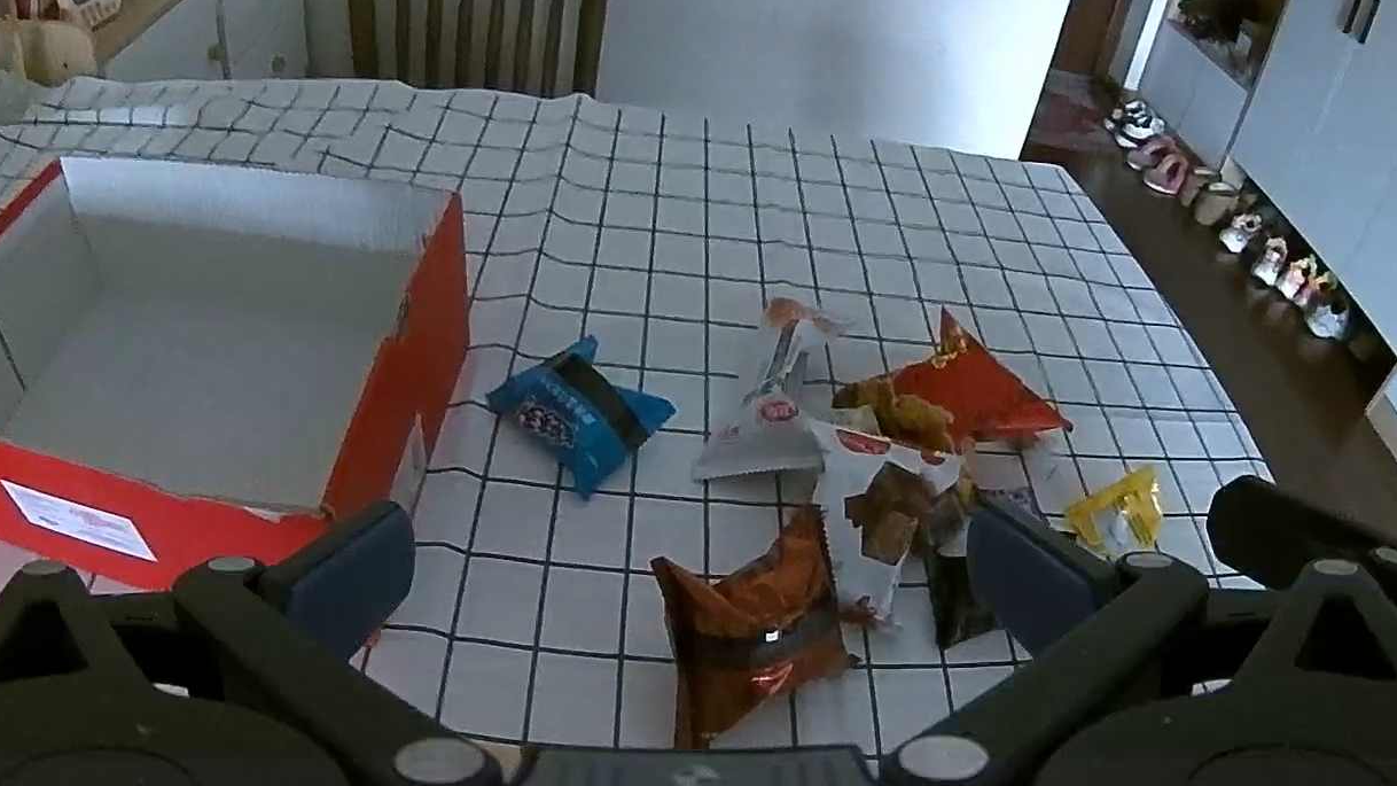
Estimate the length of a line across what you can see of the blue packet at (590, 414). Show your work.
True span ≈ 6.9 cm
Edge pixels: (539, 364), (631, 455)
Apparent span = √((631 - 539)² + (455 - 364)²) = 129 px
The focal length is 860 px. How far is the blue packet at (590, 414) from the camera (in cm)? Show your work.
Distance = focal length × true span / apparent span = 860 × 6.9 / 129 = 46.0 cm
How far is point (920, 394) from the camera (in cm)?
44.1
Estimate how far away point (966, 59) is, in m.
1.38
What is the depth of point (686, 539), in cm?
41.1
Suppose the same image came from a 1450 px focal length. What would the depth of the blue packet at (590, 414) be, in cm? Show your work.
Distance = focal length × true span / apparent span = 1450 × 6.9 / 129 = 77.6 cm
